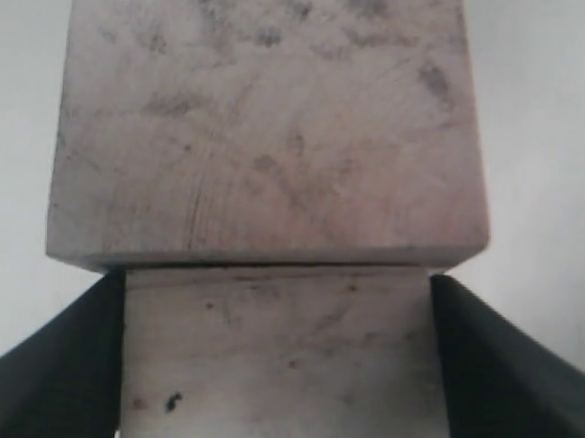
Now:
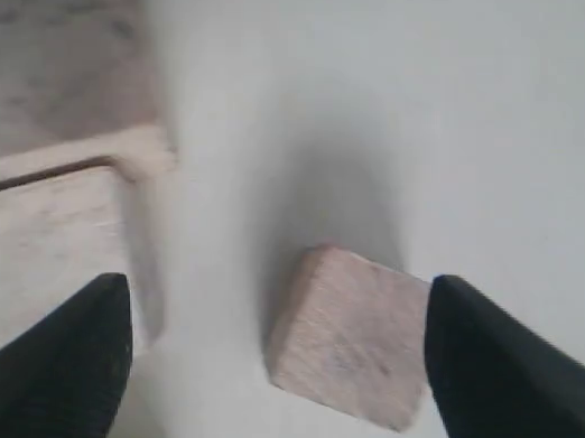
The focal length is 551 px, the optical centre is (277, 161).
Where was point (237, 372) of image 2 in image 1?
out of view
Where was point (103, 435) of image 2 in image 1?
on the gripper
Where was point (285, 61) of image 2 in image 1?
[572, 160]
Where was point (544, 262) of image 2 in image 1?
out of view
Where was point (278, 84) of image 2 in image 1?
[555, 190]
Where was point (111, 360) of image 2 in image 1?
on the gripper
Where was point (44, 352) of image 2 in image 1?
on the gripper
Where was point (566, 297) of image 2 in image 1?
out of view
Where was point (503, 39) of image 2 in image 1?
out of view
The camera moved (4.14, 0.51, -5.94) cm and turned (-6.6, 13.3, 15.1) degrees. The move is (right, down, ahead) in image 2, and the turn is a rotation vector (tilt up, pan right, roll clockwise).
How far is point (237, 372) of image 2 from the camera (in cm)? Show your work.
Match in image 1: out of view, so can't triangulate
Depth: about 22.5 cm
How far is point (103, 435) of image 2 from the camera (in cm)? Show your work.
Match in image 1: it moves with the camera, so can't triangulate
Depth: about 10.4 cm
